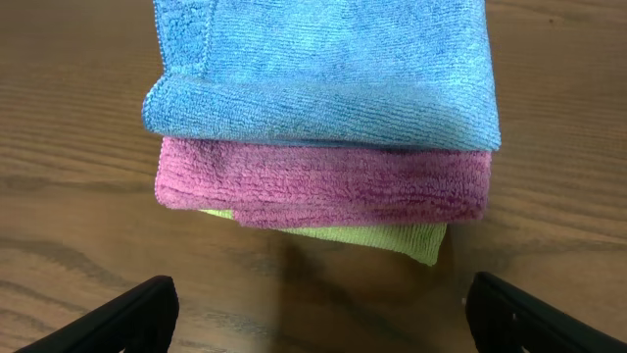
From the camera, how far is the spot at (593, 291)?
16.4 cm
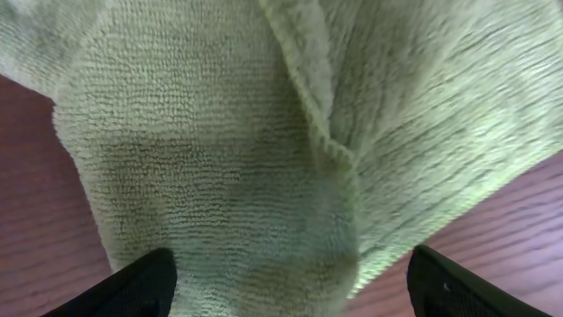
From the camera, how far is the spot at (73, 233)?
10.6 cm
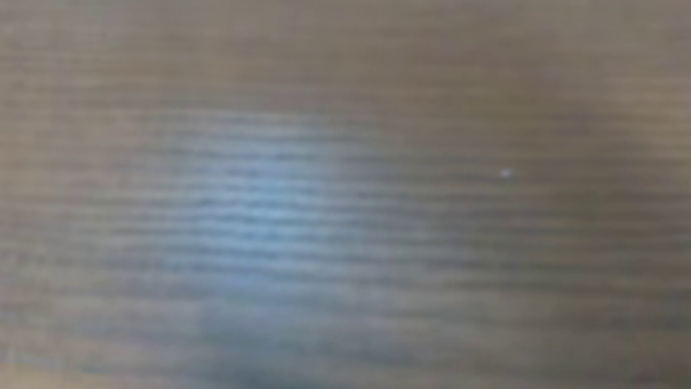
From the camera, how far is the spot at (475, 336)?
20.8 cm
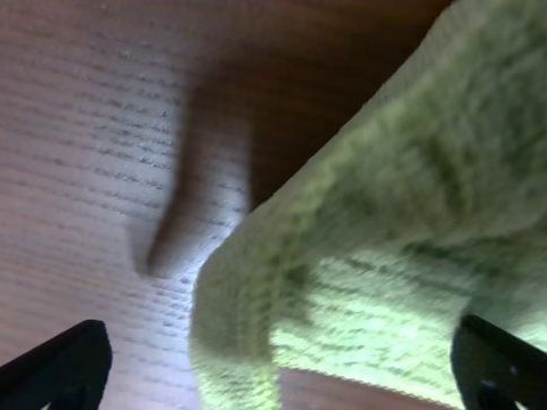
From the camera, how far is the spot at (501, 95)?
7.7 cm
